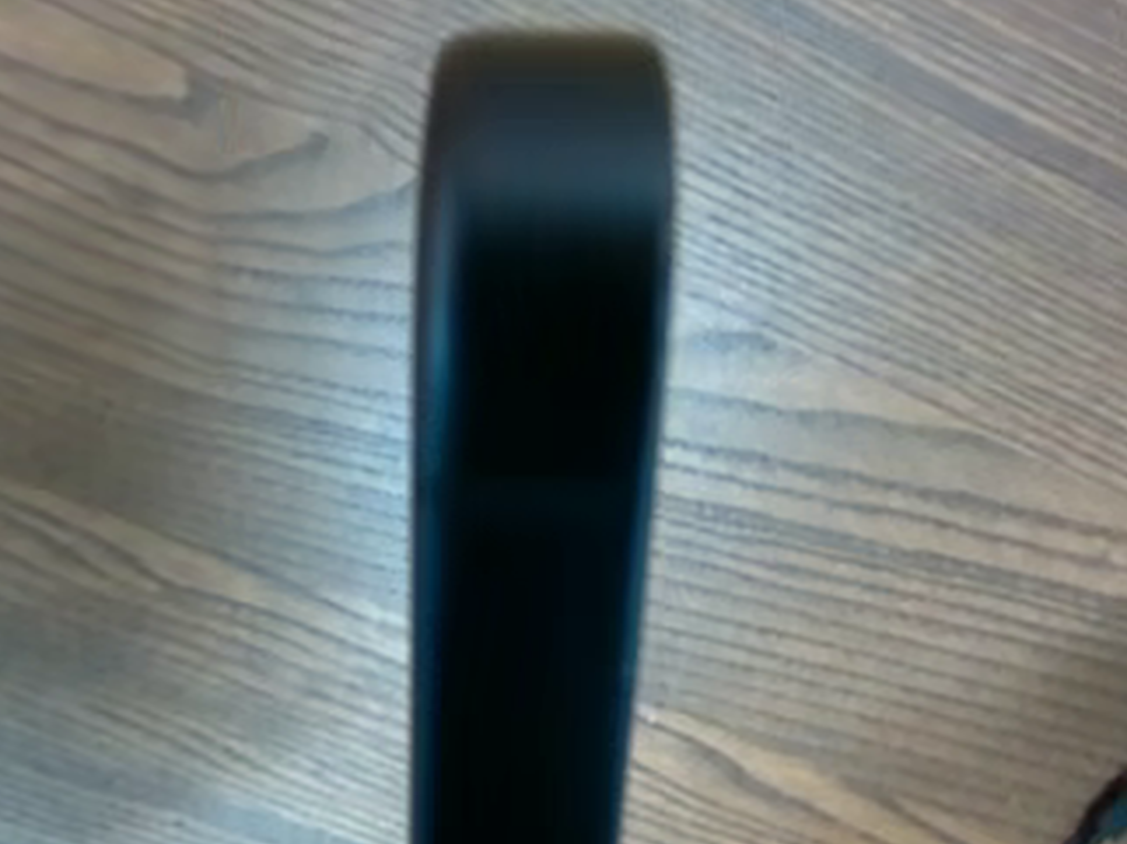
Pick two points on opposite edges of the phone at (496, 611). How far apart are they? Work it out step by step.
Actual span ≈ 1.0 cm
Edge pixels: (416, 608), (639, 617)
Span in the image = √((639 − 416)² + (617 − 608)²) = 223 px
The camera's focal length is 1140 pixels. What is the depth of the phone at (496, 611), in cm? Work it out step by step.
Distance = focal length × actual span ÷ span in the image = 1140 × 1.0 ÷ 223 = 5.1 cm
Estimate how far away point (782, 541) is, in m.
0.36
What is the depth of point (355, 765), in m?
0.35
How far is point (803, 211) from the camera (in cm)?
34.4
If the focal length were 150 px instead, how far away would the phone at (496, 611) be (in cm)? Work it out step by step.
Distance = focal length × actual span ÷ span in the image = 150 × 1.0 ÷ 223 = 0.7 cm
